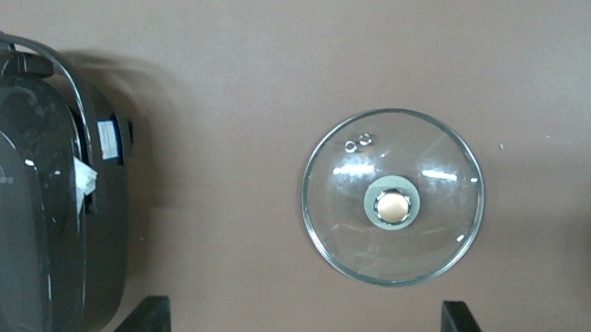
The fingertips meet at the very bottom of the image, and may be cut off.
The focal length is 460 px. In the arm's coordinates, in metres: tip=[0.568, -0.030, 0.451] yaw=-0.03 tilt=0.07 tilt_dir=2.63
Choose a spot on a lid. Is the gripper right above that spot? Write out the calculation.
Lid: at (394, 190)
Spot straight below the gripper: (348, 178)
Error right in the picture ≈ 0.059 m
Error up in the picture ≈ -0.014 m
Picture right, in the arm's axes = (cos(yaw), sin(yaw)) = (cos(-0.03), sin(-0.03)) = (1.000, -0.030)
Picture up, in the arm's axes = (-sin(yaw), cos(yaw)) = (0.030, 1.000)
Move = error right · picture right + error up · picture up = 0.059 · (1.000, -0.030) + (-0.014) · (0.030, 1.000) = (0.059, -0.016) m
Goal = tip + move = (0.568, -0.030) + (0.059, -0.016) = (0.627, -0.046) m
Distance to move = √(0.059² + (-0.016)²) = 0.061 m
Lined up (within 0.02 m)? 0.061 ≥ 0.02, so no
